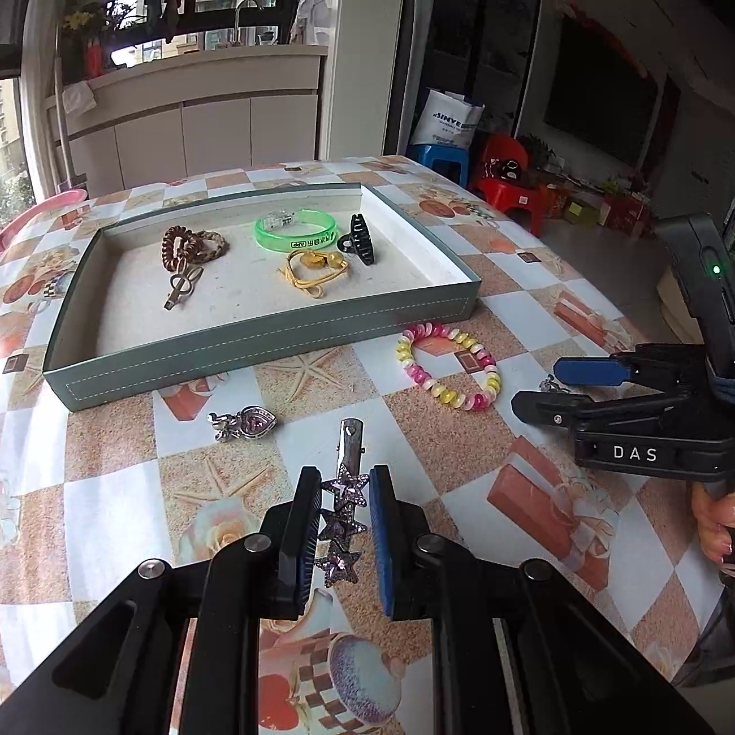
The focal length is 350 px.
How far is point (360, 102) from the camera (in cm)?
108.0
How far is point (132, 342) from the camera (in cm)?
20.5
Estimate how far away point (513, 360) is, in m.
0.23
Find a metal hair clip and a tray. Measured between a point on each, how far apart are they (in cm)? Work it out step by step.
Metal hair clip: at (252, 422), depth: about 17.4 cm
Tray: at (409, 276), depth: about 27.5 cm
Gap across the image: about 14.8 cm
Depth gap = 27.5 - 17.4 = 10.1 cm
Straight-line distance = sqrt(gap across the image^2 + depth gap^2) = sqrt(14.8^2 + 10.1^2) = 17.9 cm
